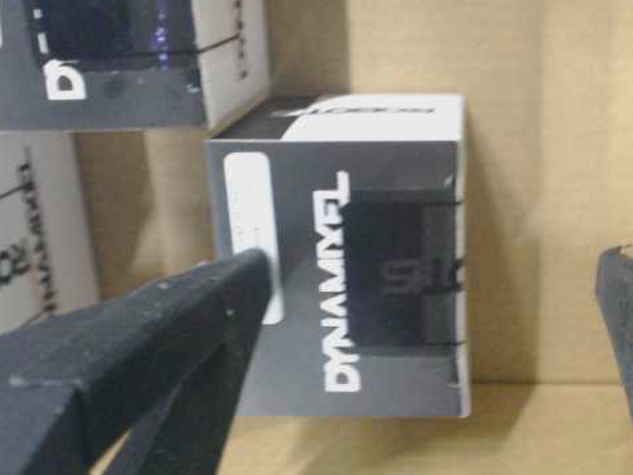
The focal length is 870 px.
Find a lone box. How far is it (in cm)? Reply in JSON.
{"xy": [347, 260], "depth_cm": 16.3}
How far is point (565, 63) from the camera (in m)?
0.200
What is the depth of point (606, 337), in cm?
22.4
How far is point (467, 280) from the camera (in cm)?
21.9
